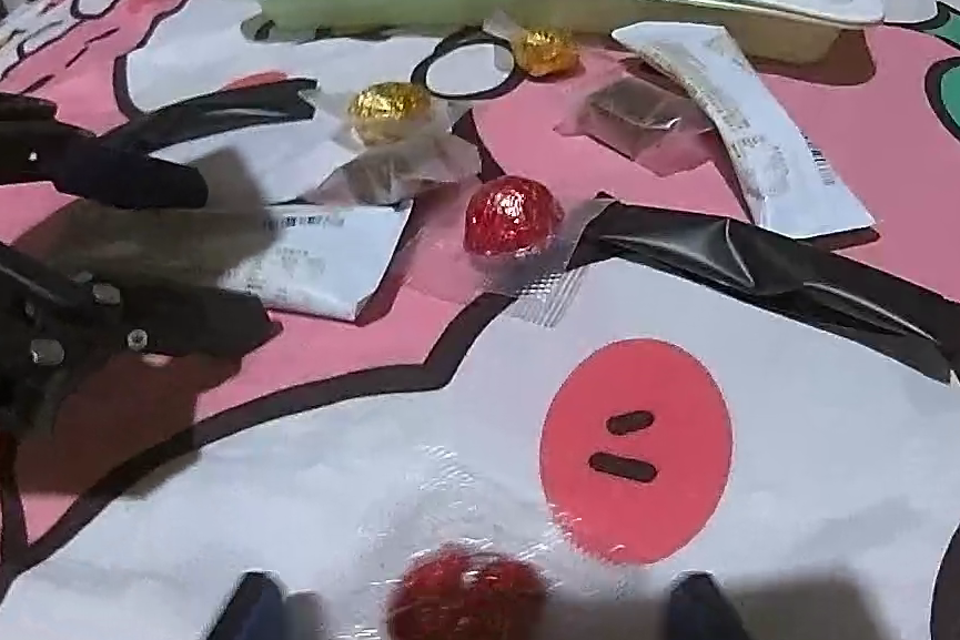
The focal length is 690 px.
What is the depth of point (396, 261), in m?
0.187
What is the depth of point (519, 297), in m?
0.174
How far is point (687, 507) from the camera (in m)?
0.134
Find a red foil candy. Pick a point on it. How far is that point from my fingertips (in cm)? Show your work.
Where the fingertips would meet: pixel (474, 595), depth ≈ 12.9 cm
Red foil candy: pixel (465, 613), depth ≈ 12.5 cm
Forward = object depth − fingertip depth = 12.5 − 12.9 = -0.4 cm
Right of the fingertips ≈ -0.2 cm
Down from the fingertips ≈ 0.2 cm
Straight-line distance = √(forward² + right² + down²) = √((-0.4)² + (-0.2)² + 0.2²) = 0.5 cm
